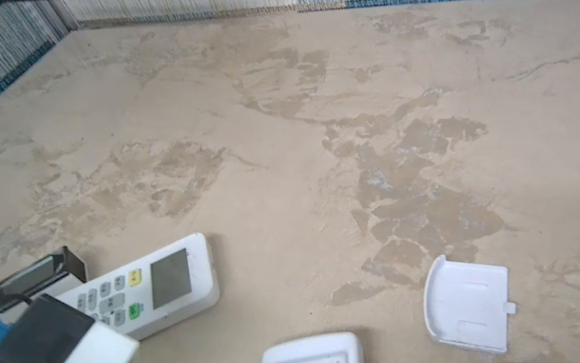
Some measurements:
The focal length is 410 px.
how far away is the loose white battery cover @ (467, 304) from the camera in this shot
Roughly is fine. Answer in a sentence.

Looking through the camera, the loose white battery cover @ (467, 304) is about 22 cm away.

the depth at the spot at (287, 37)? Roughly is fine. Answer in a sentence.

In camera coordinates, the spot at (287, 37) has a depth of 49 cm.

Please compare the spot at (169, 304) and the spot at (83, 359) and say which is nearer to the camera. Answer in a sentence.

When the spot at (169, 304) and the spot at (83, 359) are compared by distance to the camera, the closer is the spot at (83, 359).

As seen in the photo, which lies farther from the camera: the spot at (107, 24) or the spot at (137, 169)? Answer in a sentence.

Measured from the camera, the farther of the spot at (107, 24) and the spot at (137, 169) is the spot at (107, 24).

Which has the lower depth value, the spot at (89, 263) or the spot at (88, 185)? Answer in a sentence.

Of the two, the spot at (89, 263) and the spot at (88, 185), the one nearest the camera is the spot at (89, 263).

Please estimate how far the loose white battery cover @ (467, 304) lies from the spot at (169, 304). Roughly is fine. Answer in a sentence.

Taking depth into account, the loose white battery cover @ (467, 304) and the spot at (169, 304) are 18 cm apart.

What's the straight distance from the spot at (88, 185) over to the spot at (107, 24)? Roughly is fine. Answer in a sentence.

The real-world distance between the spot at (88, 185) and the spot at (107, 24) is approximately 38 cm.

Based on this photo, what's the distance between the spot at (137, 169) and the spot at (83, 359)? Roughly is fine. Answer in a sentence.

Between the spot at (137, 169) and the spot at (83, 359), the distance is 25 cm.

